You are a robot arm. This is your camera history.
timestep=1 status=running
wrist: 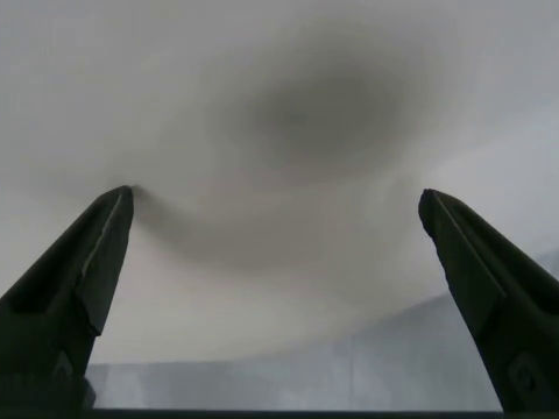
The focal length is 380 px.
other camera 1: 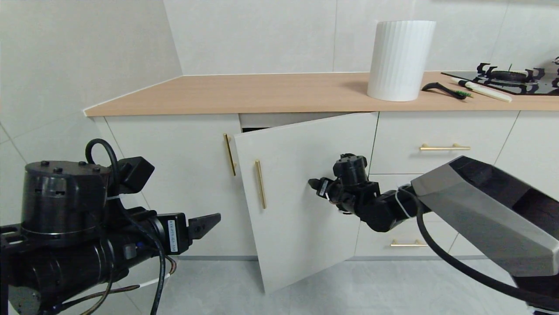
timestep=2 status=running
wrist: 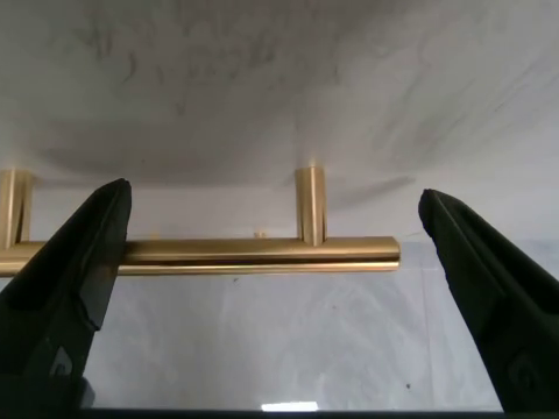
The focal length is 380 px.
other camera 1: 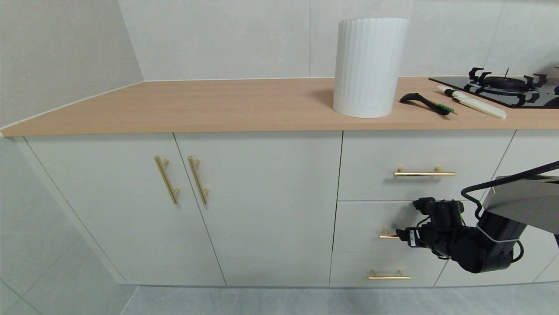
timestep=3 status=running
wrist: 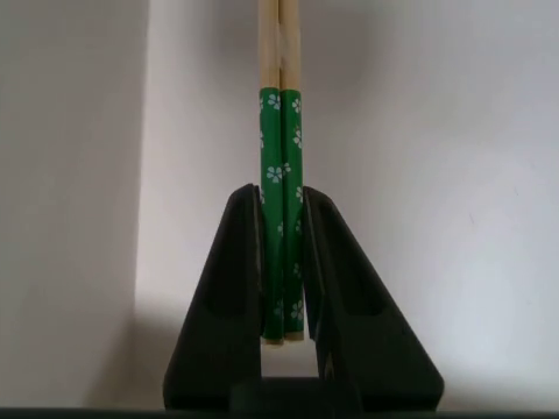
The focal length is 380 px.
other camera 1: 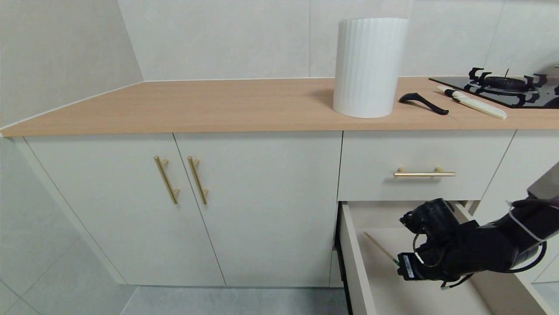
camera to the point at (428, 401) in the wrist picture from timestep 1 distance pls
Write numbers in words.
Fifty-seven centimetres.
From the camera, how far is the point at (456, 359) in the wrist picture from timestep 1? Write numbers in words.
Fifty-seven centimetres.
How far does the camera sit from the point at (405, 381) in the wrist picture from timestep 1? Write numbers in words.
Fifty-nine centimetres.
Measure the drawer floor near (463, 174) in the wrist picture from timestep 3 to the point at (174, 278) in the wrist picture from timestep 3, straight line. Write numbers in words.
Twenty centimetres.
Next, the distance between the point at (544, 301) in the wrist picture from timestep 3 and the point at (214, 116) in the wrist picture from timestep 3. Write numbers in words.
Twenty-three centimetres.
